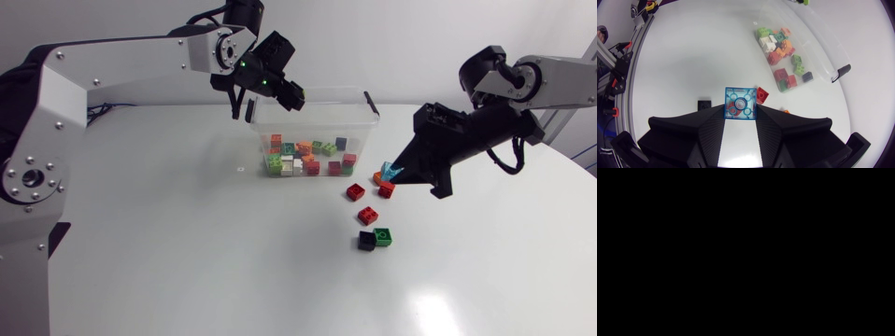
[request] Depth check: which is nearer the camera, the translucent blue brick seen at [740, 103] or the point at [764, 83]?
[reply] translucent blue brick seen at [740, 103]
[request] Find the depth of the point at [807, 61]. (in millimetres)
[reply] 161
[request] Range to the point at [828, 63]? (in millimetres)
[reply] 241
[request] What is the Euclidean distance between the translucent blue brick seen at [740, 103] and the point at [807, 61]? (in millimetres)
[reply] 146
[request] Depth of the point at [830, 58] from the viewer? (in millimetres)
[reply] 232
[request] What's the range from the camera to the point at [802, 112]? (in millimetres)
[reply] 278
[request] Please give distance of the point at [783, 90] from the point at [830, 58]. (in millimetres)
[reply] 181
